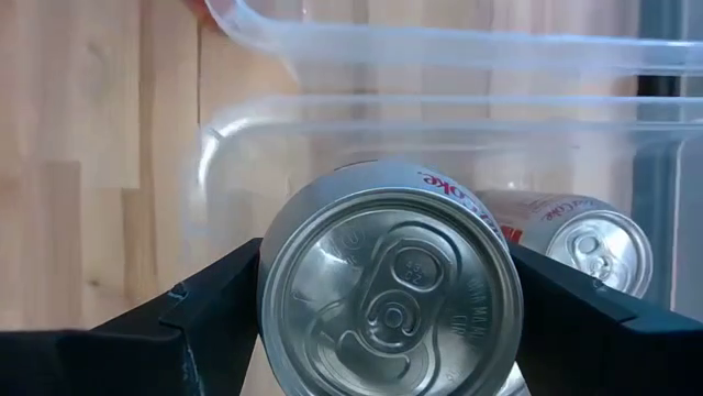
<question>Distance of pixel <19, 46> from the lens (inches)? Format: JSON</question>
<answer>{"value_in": 10.4}</answer>
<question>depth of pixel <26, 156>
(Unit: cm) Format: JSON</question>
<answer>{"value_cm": 26.7}</answer>
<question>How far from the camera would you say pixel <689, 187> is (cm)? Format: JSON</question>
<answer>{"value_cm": 30.5}</answer>
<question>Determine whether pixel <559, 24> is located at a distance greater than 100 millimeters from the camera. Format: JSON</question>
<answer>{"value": true}</answer>
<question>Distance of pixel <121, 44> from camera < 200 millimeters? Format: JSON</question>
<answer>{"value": false}</answer>
